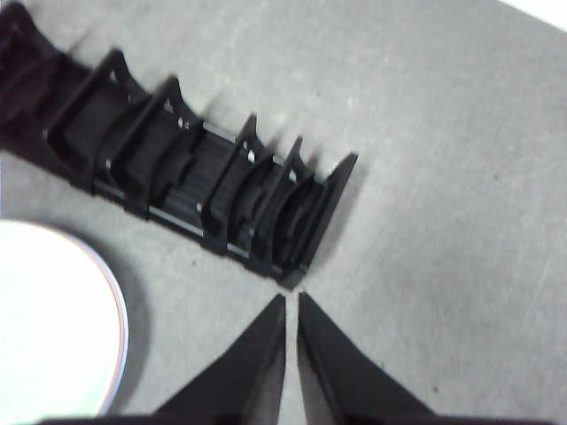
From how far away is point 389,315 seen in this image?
1.256ft

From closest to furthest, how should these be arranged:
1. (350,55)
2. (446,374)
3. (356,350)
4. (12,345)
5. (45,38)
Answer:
1. (356,350)
2. (12,345)
3. (446,374)
4. (45,38)
5. (350,55)

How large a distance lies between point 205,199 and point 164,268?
0.093m

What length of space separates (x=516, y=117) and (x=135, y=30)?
470 mm

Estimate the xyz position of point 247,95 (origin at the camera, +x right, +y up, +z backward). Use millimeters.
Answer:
(-48, 131, -451)

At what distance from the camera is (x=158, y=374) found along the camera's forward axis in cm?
33.3

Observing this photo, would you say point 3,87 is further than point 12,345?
Yes

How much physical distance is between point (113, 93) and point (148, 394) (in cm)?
28.7

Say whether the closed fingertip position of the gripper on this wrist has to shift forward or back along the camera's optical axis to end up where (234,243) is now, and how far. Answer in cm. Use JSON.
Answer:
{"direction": "forward", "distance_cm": 24.4}

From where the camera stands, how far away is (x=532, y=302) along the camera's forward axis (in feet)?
1.351

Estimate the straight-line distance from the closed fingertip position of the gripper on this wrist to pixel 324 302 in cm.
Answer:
26.2

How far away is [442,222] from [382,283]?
10.1 cm

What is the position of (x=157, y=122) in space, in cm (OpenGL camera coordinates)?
(-13.0, 8.7, -39.2)

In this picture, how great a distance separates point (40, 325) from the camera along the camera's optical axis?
0.328 m

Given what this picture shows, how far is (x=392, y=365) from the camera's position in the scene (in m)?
0.366

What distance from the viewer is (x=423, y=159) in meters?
0.457

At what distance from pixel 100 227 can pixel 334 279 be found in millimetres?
224

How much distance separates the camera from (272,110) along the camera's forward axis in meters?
0.449

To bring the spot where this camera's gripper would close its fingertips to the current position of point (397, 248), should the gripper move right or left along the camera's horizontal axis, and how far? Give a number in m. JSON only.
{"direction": "right", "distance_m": 0.109}

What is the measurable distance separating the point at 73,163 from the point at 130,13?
21.7 cm

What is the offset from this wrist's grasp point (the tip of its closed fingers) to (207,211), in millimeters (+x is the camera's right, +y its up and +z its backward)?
(-69, 30, -205)

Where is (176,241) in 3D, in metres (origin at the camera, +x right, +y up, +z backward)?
(-0.107, -0.028, -0.376)

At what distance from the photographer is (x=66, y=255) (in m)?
0.347

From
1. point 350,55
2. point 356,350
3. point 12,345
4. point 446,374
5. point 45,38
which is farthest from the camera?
point 350,55

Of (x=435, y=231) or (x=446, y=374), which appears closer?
(x=446, y=374)

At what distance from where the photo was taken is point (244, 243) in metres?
0.366
